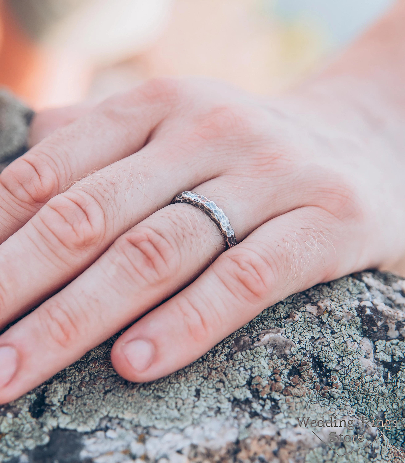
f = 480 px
**What distance is the silver ring at (210, 213) from the camera at? In inches, please. Reply in plain English.**
I'd estimate 5.1 in.

